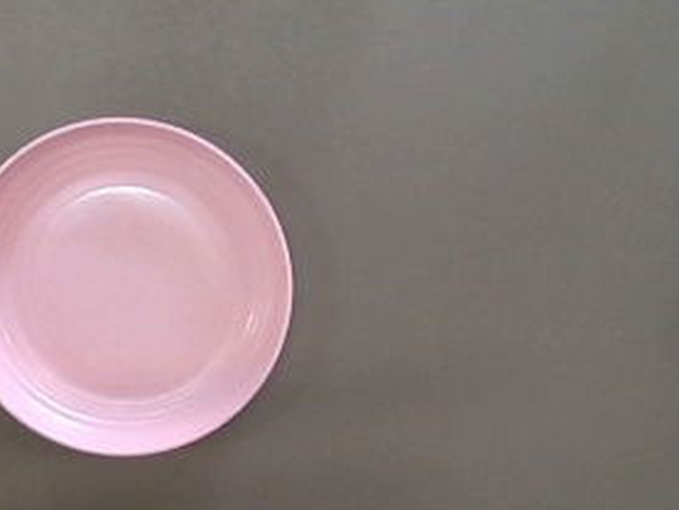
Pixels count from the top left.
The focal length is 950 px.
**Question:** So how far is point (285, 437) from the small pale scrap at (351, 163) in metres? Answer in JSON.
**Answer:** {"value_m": null}

**Question:** Where in the image can you see the pink plate? Answer in JSON.
**Answer:** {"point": [121, 288]}

**Question:** Along the viewing direction, how far away is point (417, 322) in metres? Answer in JSON.
**Answer:** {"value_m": 0.589}

